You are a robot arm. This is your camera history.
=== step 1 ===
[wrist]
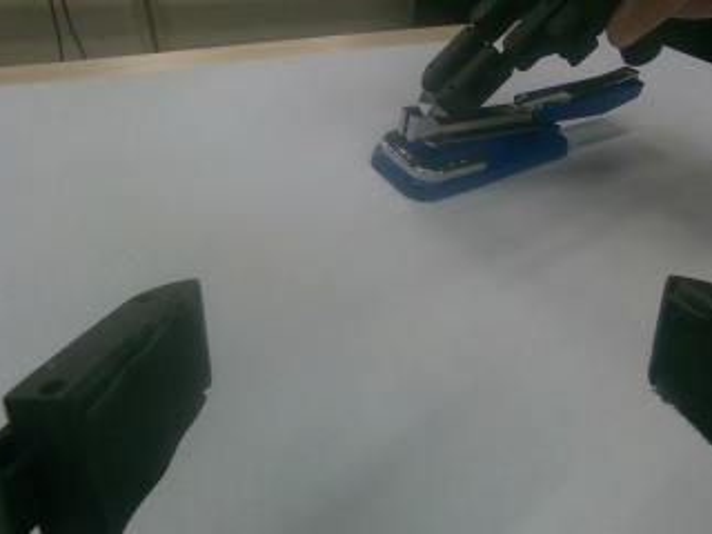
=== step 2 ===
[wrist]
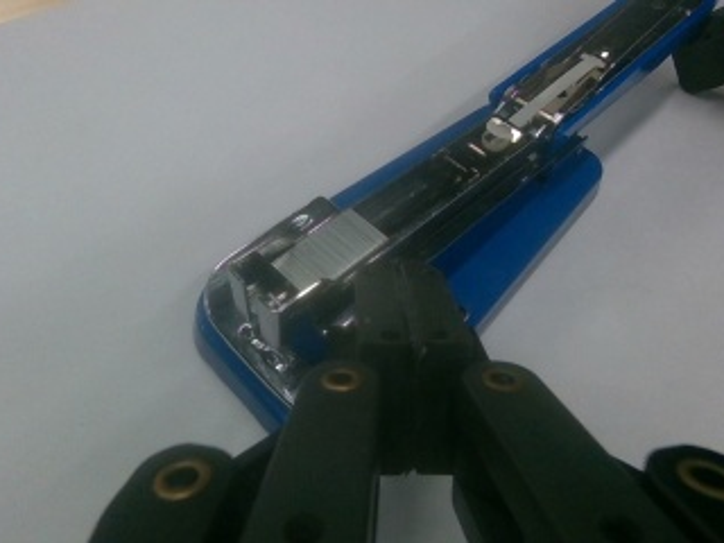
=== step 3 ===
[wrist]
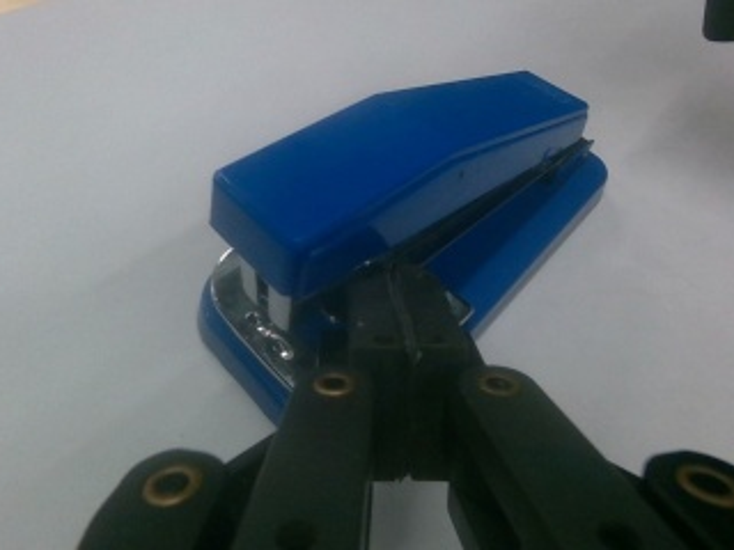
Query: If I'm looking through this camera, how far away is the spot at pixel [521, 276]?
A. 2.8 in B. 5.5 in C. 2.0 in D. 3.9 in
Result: B
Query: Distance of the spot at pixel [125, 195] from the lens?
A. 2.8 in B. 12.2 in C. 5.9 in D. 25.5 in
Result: C
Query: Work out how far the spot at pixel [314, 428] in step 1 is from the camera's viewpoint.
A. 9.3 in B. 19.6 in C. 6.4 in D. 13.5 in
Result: C
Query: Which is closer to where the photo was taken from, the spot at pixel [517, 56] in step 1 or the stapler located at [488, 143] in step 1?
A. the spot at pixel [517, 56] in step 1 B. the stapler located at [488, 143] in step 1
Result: A
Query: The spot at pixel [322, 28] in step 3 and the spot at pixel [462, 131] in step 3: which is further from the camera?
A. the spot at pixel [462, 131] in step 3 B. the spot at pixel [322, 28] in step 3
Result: B
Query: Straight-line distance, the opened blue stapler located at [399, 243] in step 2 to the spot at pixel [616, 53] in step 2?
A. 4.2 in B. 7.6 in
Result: A
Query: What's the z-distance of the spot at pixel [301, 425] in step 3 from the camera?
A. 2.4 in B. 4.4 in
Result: A
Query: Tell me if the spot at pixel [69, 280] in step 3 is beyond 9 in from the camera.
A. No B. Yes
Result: A
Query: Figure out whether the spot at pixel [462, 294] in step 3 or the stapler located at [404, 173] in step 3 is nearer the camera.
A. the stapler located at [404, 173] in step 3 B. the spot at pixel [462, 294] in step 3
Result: A
